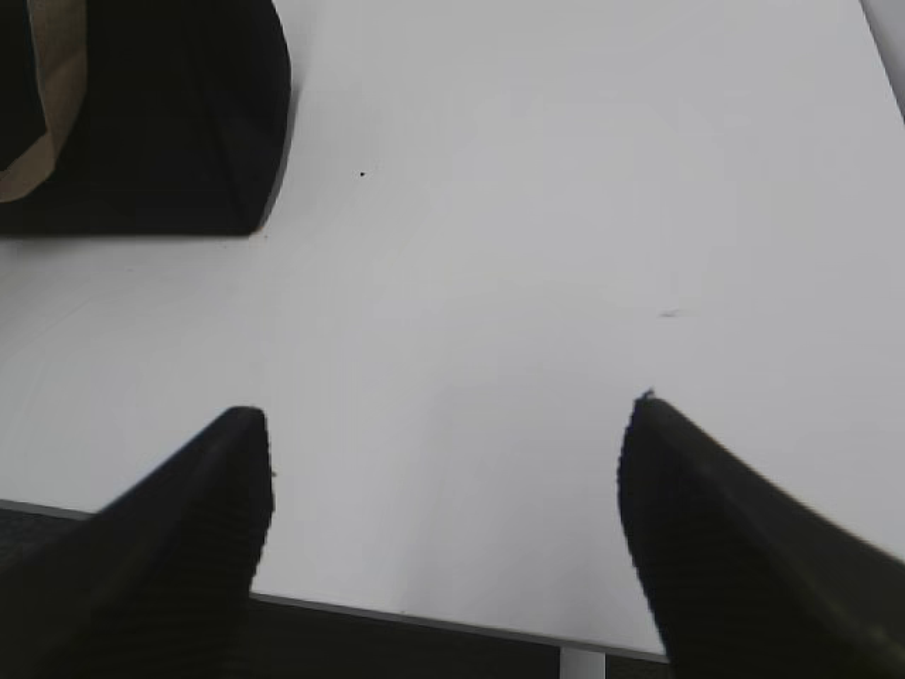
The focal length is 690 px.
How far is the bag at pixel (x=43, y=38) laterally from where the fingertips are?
left 18 centimetres
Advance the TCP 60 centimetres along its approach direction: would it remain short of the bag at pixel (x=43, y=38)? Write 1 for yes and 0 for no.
0
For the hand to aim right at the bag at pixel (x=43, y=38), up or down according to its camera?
up
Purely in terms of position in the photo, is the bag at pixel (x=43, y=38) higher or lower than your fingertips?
higher
